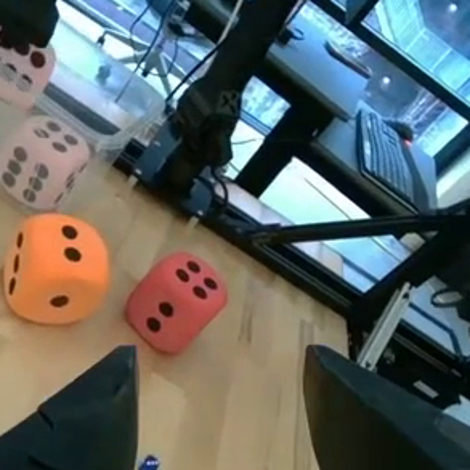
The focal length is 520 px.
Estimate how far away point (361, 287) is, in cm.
83.3
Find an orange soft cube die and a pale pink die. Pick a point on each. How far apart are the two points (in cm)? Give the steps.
Orange soft cube die: pixel (58, 262), depth: about 46.0 cm
Pale pink die: pixel (44, 154), depth: about 53.2 cm
Offset across the image: about 11.6 cm
Depth offset = 53.2 - 46.0 = 7.2 cm
Straight-line distance = sqrt(offset across the image^2 + depth offset^2) = sqrt(11.6^2 + 7.2^2) = 13.7 cm
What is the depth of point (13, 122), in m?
0.53
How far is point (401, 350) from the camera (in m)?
0.82
